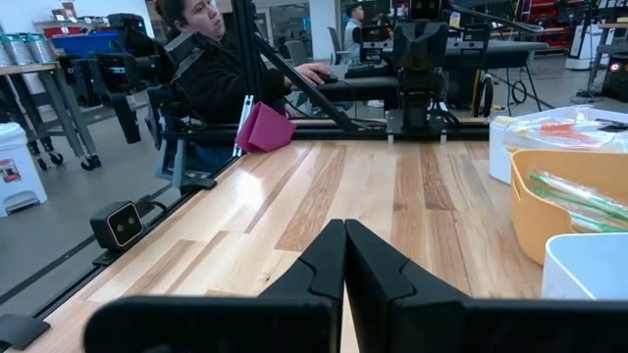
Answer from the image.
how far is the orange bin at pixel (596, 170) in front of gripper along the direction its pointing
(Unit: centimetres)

25

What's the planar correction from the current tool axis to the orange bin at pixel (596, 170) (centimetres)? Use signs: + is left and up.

-32, -7

